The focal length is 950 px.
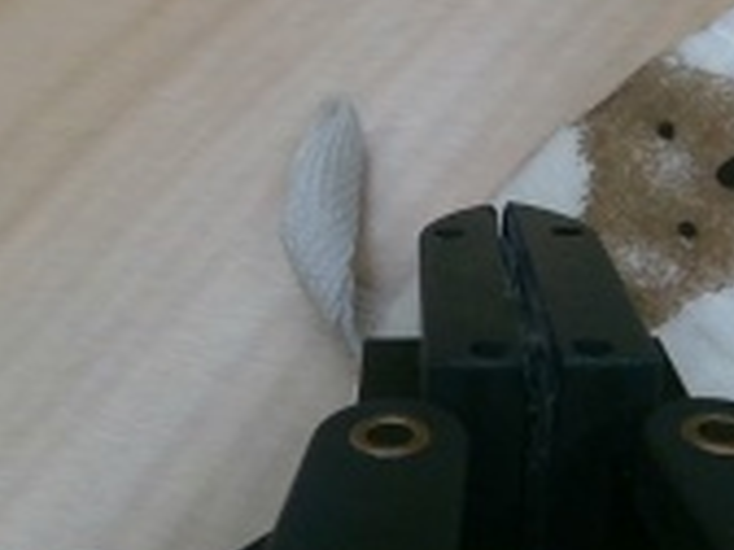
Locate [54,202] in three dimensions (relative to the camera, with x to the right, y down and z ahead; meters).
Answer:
(-0.040, -0.009, 0.125)

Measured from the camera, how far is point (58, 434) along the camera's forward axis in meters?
0.114

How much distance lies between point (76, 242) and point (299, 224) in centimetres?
2.8

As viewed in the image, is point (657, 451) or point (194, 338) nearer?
point (657, 451)

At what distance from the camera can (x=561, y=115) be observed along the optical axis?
12.1cm

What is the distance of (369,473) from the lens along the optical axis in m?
0.070

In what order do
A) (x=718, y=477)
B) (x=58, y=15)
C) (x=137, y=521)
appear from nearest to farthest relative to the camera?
(x=718, y=477)
(x=137, y=521)
(x=58, y=15)

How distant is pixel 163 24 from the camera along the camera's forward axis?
132mm

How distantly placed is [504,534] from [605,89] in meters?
0.064

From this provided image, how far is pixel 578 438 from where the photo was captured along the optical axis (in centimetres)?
7.9

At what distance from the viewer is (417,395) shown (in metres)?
0.085

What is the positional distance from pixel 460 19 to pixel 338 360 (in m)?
0.049

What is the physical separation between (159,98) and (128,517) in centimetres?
5.4

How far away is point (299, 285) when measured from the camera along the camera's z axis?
0.117 metres

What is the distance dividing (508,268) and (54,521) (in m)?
0.060

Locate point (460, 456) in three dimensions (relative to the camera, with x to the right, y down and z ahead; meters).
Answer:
(0.007, 0.014, 0.072)

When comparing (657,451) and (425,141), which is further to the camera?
(425,141)

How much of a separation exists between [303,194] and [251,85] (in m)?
0.018

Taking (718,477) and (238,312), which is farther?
(238,312)

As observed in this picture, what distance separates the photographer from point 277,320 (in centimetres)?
11.6

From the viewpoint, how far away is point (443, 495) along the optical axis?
68mm

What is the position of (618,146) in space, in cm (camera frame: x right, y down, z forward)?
(3.2, -1.6, 11.8)

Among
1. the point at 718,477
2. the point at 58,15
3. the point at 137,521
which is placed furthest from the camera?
the point at 58,15
